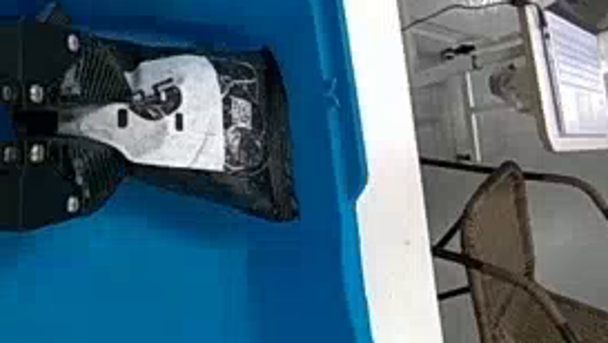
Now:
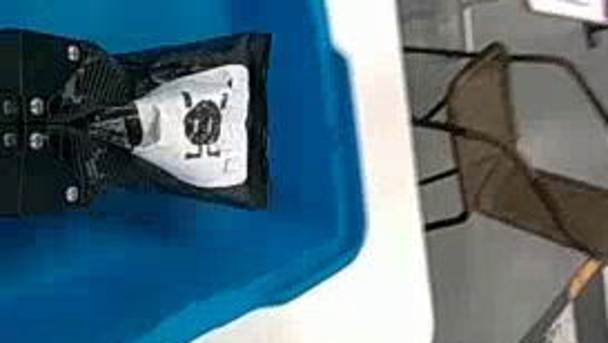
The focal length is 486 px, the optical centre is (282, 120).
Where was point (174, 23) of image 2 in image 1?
[185, 313]
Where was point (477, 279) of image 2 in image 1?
out of view
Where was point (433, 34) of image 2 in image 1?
[445, 142]
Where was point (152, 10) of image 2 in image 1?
[159, 304]
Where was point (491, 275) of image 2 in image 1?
out of view
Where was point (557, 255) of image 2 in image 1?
out of view
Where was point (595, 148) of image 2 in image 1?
out of view
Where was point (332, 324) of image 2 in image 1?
out of view
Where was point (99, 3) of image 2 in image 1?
[95, 316]
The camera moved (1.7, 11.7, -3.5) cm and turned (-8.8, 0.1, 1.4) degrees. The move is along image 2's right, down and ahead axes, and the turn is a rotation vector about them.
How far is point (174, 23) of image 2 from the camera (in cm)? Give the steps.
Match in image 1: (185, 313)
Lens distortion: small
Corrected for the turn = (185, 313) rotated by (8.8, -0.1, -1.4) degrees = (192, 233)
Shift in y = 233 - 23 = 210 px
Pixels from centre = 233 - 120 = 113 px
Depth = (focal length * move down - pixels from centre * move ahead) / shift = (486 * 11.7 - 113 * (-3.5)) / 210 = (5686.2 - (-395.5)) / 210 = 6081.7 / 210 = 29.0 cm
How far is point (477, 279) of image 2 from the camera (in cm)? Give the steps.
Match in image 1: out of view, so can't triangulate
Estimated depth: about 232.7 cm
